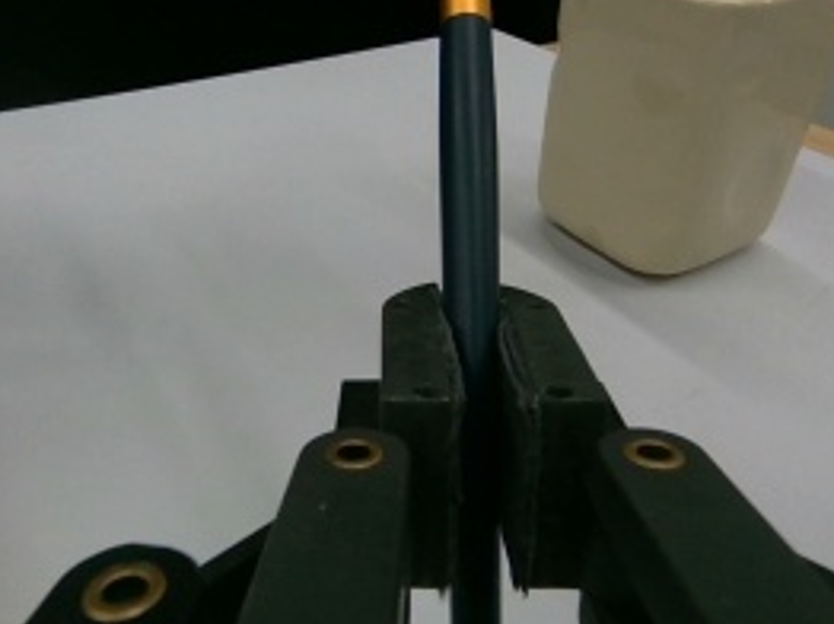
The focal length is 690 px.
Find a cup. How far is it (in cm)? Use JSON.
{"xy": [701, 23], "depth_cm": 21.2}
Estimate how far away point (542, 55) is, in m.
0.519
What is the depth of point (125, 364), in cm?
23.1
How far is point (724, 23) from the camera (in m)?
0.210
